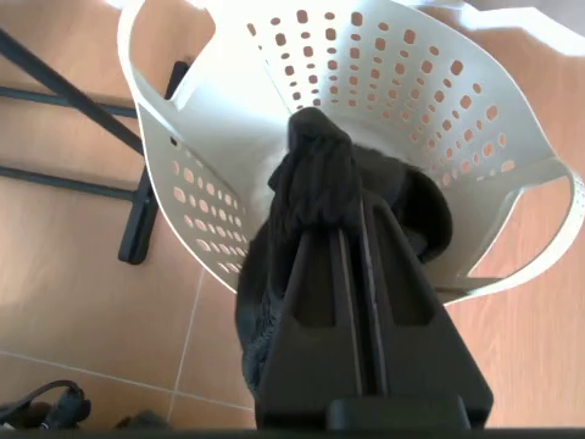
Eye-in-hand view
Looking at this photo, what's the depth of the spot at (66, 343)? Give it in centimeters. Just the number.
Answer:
75.2
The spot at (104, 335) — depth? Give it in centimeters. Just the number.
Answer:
74.6
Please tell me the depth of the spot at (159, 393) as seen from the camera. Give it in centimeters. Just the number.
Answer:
71.2
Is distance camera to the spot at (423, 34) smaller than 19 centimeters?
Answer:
Nope.
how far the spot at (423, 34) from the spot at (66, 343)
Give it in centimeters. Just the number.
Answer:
78.5
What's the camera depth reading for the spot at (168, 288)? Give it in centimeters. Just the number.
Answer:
74.8
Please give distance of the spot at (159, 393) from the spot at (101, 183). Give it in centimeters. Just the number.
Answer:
41.7
